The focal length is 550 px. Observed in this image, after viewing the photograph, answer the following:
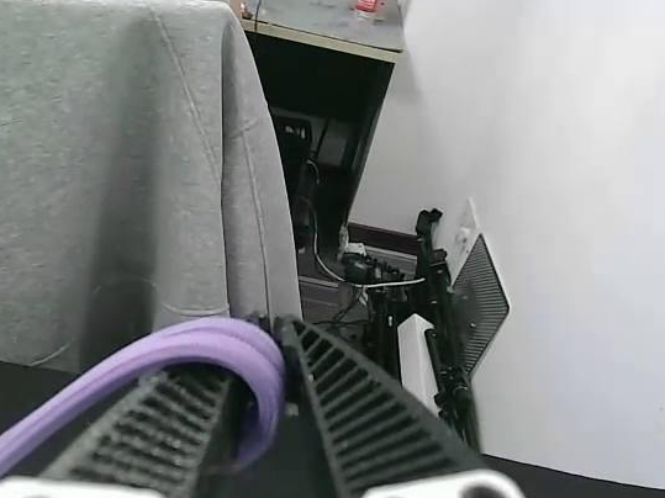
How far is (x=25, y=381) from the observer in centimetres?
39.2

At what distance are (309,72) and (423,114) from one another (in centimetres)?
35.2

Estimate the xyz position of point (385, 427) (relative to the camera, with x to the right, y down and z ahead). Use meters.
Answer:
(0.009, 0.030, 0.095)

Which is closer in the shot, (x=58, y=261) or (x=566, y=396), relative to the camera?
(x=58, y=261)

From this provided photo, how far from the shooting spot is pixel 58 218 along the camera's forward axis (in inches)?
21.61

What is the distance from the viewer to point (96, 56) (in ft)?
1.592

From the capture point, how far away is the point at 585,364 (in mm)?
823

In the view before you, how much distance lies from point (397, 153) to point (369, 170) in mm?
101

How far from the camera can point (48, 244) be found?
0.557m

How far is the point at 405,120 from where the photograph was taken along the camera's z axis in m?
1.600

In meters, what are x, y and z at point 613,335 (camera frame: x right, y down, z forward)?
(0.385, 0.119, 0.771)

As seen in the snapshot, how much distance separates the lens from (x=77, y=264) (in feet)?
1.929

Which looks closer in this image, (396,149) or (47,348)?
(47,348)

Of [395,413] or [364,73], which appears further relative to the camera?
[364,73]

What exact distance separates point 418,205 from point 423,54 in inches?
18.08

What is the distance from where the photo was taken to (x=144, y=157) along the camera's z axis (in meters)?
0.565

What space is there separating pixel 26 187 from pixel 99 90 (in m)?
0.115

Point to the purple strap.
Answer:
[175, 342]
